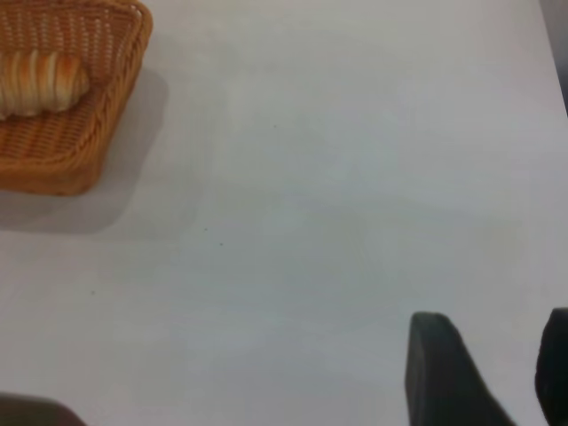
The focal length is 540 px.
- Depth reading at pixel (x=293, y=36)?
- roughly 24.0 in
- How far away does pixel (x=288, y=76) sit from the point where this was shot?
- roughly 22.8 in
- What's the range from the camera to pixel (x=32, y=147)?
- roughly 19.7 in
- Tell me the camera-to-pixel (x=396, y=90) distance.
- roughly 22.8 in
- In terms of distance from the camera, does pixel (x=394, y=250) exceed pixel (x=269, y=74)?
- no
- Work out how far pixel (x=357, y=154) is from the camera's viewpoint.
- roughly 20.9 in
